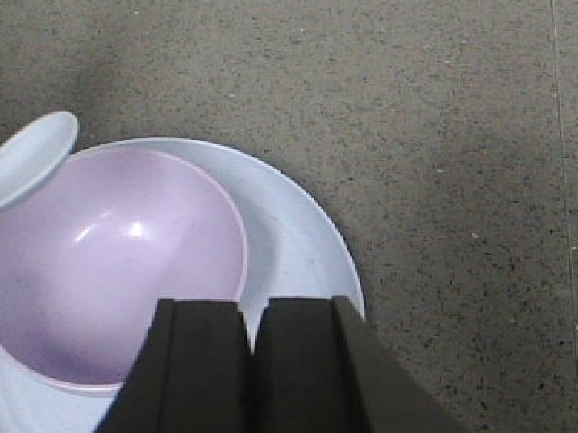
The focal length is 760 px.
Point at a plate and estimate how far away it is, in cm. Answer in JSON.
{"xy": [11, 430], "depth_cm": 36.5}
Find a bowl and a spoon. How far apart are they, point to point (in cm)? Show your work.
Bowl: pixel (131, 229), depth ≈ 42.6 cm
Spoon: pixel (31, 154), depth ≈ 31.8 cm
Gap across the image ≈ 4.9 cm
Depth gap = 42.6 - 31.8 = 10.8 cm
Straight-line distance = √(gap across the image² + depth gap²) = √(4.9² + 10.8²) = 11.9 cm
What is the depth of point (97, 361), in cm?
37.9
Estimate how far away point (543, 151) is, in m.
0.489
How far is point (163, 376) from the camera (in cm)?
9.2
